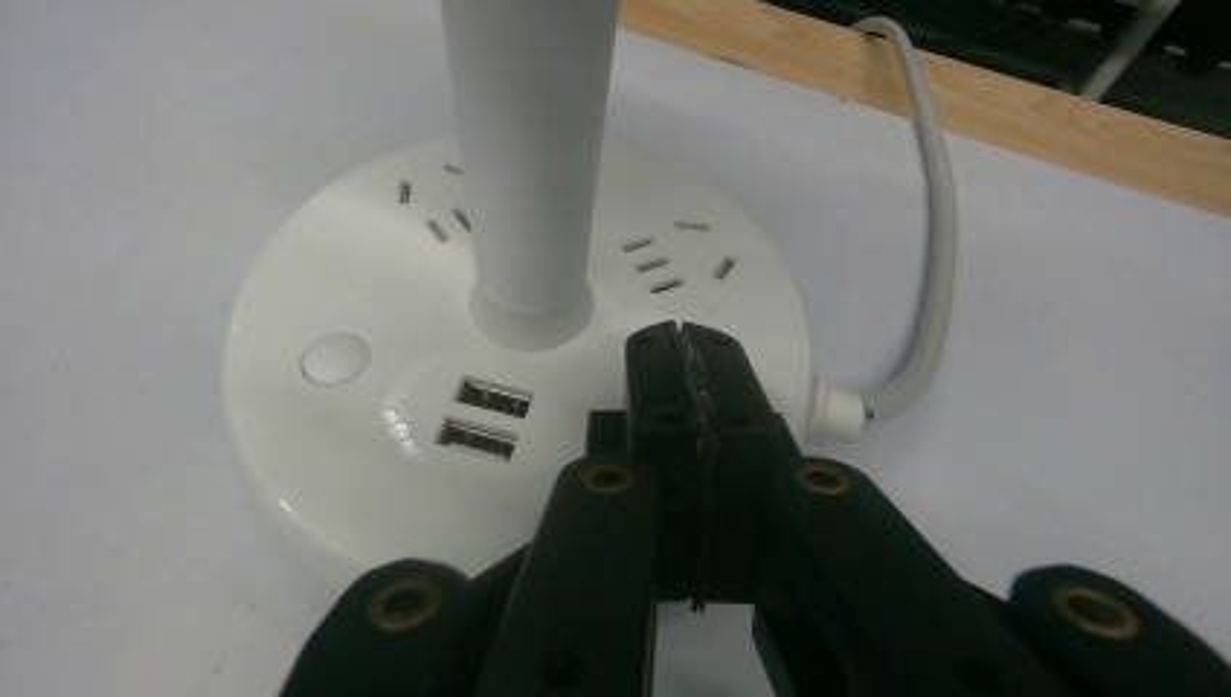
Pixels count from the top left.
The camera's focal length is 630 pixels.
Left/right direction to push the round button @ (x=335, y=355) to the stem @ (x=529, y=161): right.
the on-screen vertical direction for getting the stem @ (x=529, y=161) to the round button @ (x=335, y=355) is down
